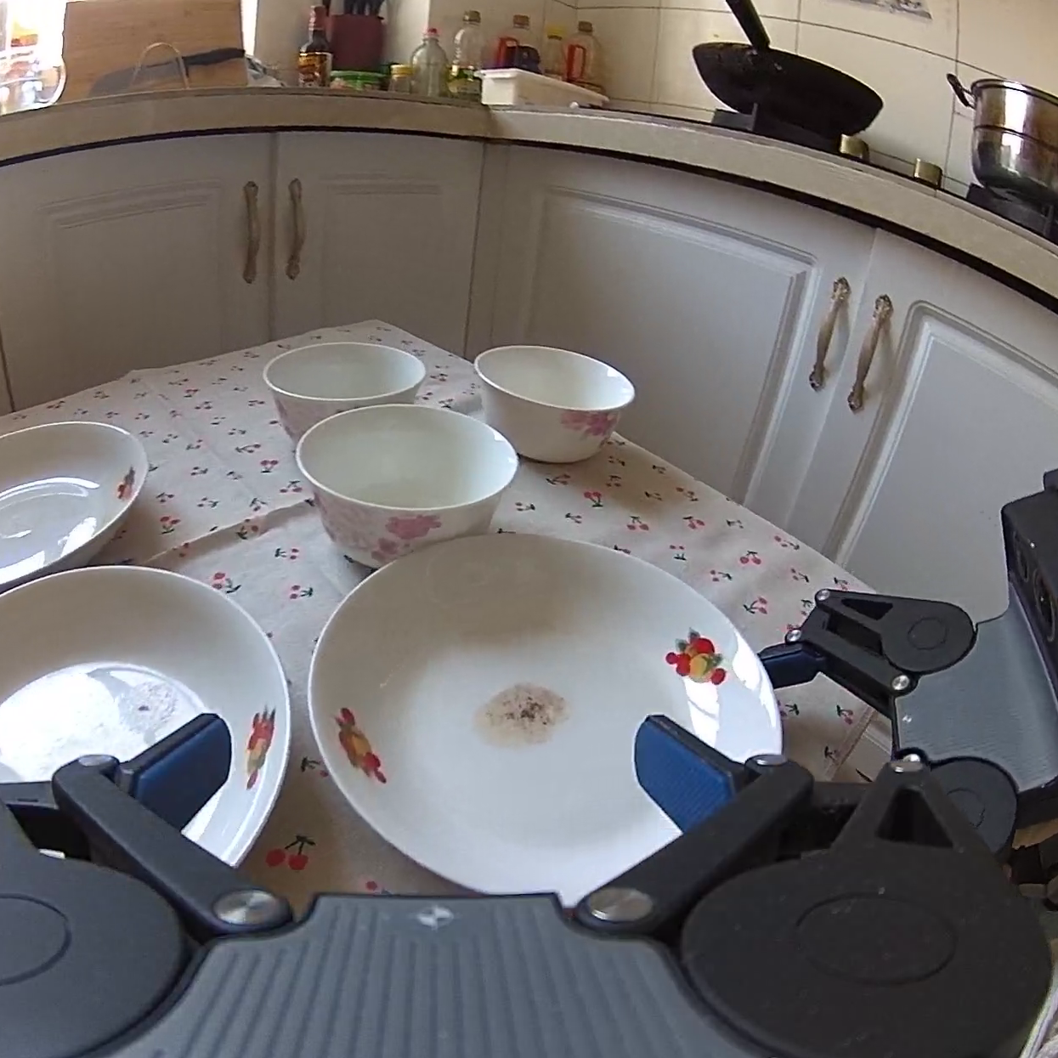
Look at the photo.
Could you tell me the width of the brown stain? In centimeters, please. No need to be exact.
Answer:
4 cm
Which is closer to where the photo was taken from, the pink-flowered bowl located at column 400, row 481 or the brown stain?
Answer:
the brown stain
